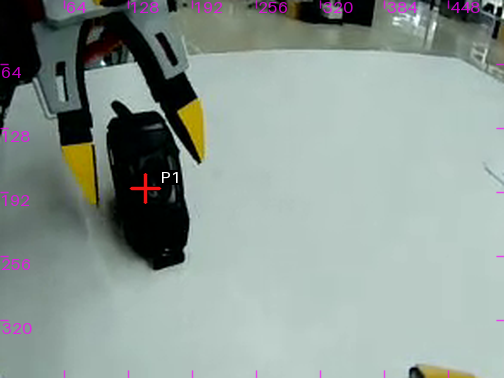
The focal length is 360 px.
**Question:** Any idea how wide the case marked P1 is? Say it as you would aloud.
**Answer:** five centimetres

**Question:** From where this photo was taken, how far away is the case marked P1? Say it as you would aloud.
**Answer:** twenty-three centimetres

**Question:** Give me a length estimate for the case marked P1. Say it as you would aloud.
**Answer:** eleven centimetres

